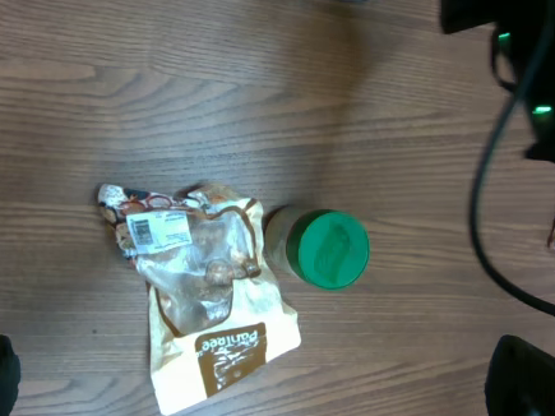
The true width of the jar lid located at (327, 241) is 2.7 inches.
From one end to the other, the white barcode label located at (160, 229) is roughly 1.9 inches.
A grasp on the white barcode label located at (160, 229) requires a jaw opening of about 1.3 inches.
